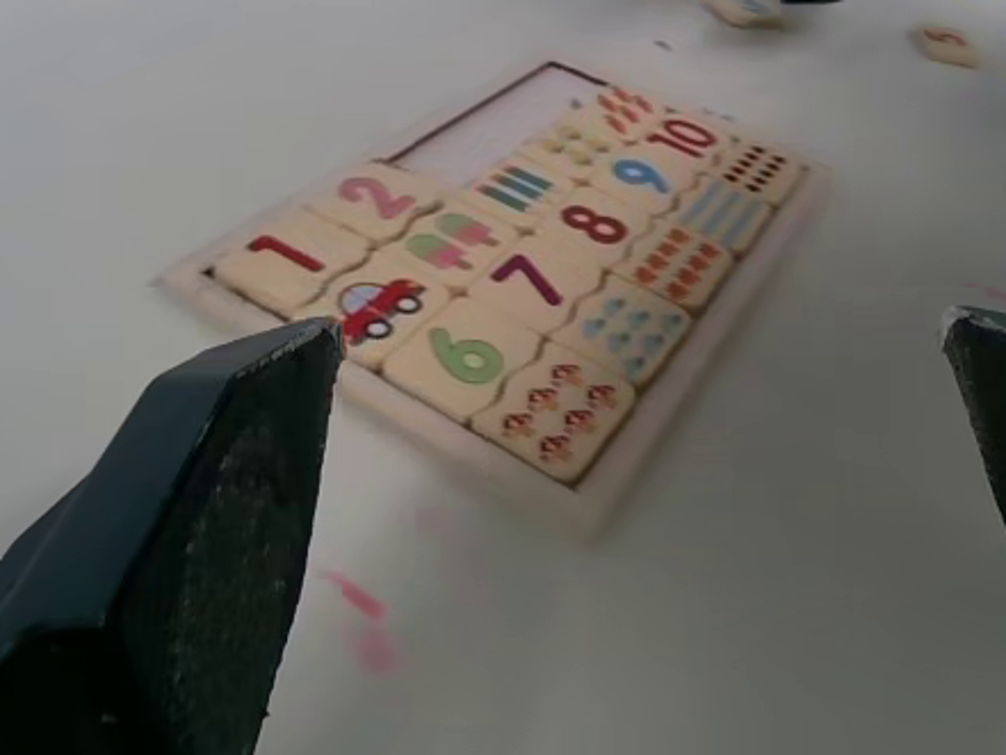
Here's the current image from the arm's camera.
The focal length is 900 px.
Prompt: Any idea how wide the tile located at <557, 411> is?
Response: About 28 mm across.

Prompt: Out of the tile located at <557, 411> and the puzzle board located at <532, 268>, which one is the farther away?
Response: The puzzle board is the more distant one.

